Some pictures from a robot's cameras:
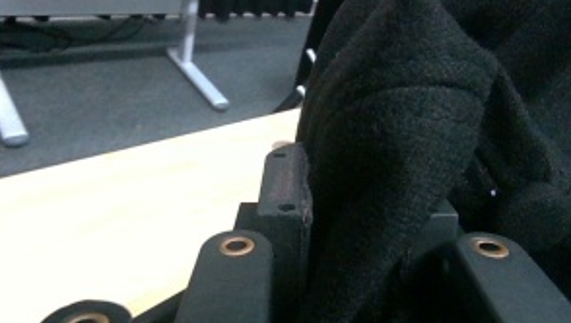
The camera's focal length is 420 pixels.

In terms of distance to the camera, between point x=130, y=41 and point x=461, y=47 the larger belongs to point x=130, y=41.
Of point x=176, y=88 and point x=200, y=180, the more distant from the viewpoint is point x=176, y=88.
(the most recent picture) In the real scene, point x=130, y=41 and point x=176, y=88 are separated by 42 centimetres, point to point.
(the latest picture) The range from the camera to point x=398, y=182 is 8 centimetres.
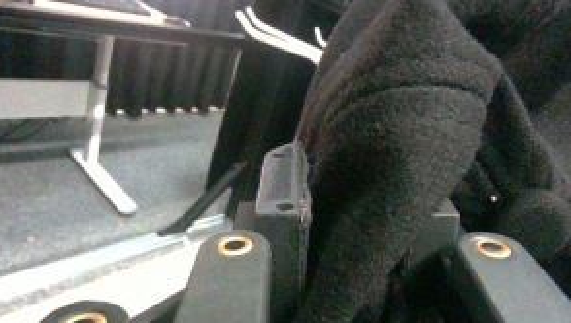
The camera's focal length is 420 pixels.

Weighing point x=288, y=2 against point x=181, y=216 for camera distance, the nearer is point x=288, y=2.
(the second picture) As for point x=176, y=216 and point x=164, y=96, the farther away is point x=164, y=96.
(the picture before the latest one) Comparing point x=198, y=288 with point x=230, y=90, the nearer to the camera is point x=198, y=288.
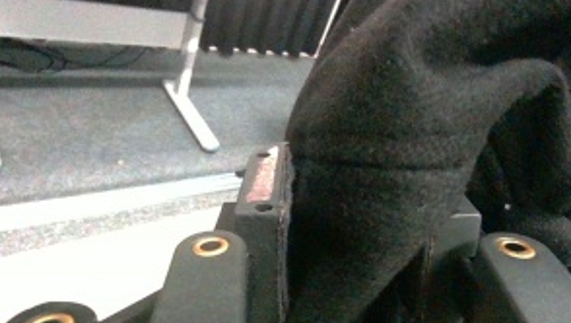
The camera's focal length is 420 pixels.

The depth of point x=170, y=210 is 126 centimetres.
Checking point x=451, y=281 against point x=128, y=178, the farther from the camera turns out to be point x=128, y=178.
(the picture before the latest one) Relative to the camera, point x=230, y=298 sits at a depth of 6 centimetres.
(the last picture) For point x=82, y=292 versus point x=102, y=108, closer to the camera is point x=82, y=292.
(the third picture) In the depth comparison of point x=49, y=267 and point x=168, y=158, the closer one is point x=49, y=267.
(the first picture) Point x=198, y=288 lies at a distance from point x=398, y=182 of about 4 centimetres.
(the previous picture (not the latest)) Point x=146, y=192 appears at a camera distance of 178 centimetres.
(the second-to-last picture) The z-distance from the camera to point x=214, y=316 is 6 centimetres.
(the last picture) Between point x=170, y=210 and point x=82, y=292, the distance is 84 centimetres.
